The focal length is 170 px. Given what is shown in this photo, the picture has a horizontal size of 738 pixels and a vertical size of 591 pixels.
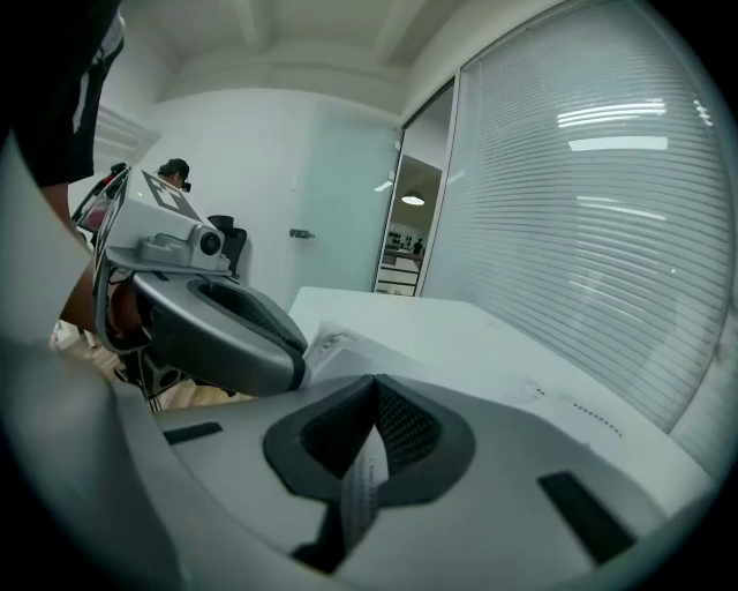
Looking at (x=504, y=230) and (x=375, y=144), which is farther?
(x=375, y=144)

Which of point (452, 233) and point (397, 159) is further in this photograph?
point (397, 159)

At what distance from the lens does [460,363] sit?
0.247 m

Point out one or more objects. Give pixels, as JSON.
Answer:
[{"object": "thin printed page", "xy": [360, 484]}]

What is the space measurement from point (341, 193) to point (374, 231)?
1.560 ft

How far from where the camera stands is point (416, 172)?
1958mm

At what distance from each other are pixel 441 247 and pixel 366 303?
0.607 meters

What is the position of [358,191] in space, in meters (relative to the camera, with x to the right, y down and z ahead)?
(-0.136, -0.945, 1.494)

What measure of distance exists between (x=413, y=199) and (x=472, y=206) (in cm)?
179.0

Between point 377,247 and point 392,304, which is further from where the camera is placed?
point 377,247

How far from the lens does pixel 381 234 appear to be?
1.708 meters

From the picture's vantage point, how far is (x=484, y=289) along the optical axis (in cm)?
58.7

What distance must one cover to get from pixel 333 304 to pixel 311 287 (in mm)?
120

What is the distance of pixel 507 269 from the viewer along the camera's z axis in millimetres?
499

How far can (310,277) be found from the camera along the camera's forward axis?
1.643m

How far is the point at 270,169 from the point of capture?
1.209 meters

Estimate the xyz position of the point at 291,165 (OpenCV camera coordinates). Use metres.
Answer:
(-0.715, -1.110, 1.251)

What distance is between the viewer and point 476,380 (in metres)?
0.210
